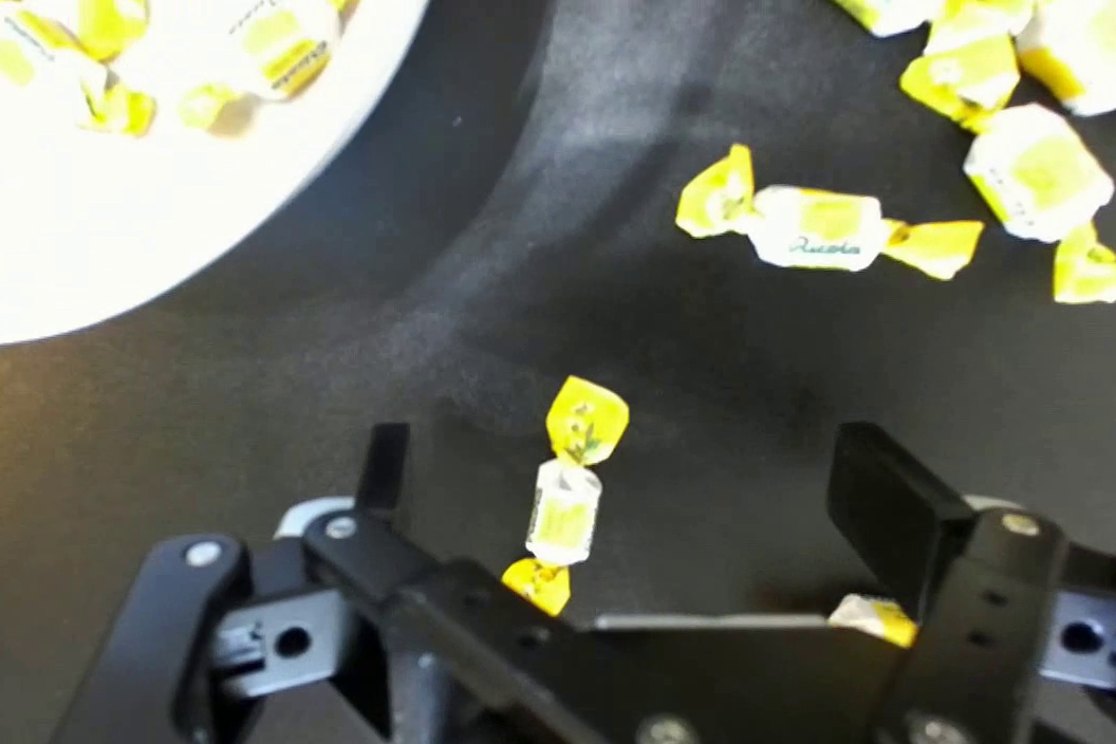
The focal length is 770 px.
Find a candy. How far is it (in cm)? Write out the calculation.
Position in the image: (813, 228)
Endpoints: (691, 182), (958, 270)
Apparent size = √((958 - 691)² + (270 - 182)²) = 281 px
Actual size ≈ 5.5 cm
Distance from the camera = focal length · actual size / apparent size = 770 · 5.5 / 281 = 15.1 cm
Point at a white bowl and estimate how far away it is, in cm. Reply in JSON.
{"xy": [0, 225], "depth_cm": 15.0}
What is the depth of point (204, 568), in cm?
10.4
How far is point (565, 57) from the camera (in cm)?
16.7
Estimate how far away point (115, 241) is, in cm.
15.6
